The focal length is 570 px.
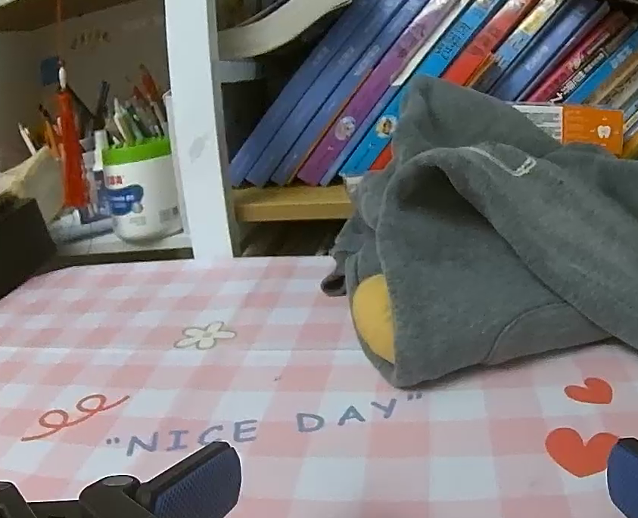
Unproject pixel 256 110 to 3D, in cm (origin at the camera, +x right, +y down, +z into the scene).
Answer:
(-6.8, -15.5, 57.7)

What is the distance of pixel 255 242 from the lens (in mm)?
526

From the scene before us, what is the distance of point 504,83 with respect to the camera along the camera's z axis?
0.493 meters

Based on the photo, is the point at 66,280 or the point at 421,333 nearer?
the point at 421,333

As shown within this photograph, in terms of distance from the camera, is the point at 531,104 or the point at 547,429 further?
the point at 531,104

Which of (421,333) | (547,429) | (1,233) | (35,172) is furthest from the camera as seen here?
(35,172)

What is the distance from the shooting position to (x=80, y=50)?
0.783m

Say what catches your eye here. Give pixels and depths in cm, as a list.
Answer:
- pink checked desk mat (274,362): 31.3 cm
- grey sweatshirt (546,234): 29.4 cm
- low bookshelf (289,200): 51.9 cm

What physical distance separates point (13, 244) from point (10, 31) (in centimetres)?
41.7

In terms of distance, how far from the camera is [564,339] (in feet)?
0.901

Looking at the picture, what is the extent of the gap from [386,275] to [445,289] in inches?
1.19

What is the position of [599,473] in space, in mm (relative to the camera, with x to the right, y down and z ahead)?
(109, 85, 192)

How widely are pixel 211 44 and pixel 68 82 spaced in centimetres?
47.7

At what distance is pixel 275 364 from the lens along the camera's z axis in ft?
1.027

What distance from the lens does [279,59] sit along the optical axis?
549 millimetres

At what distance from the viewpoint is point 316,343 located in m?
0.332

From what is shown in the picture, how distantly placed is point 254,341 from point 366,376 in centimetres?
8.3

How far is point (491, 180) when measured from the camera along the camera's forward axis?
28.4 centimetres
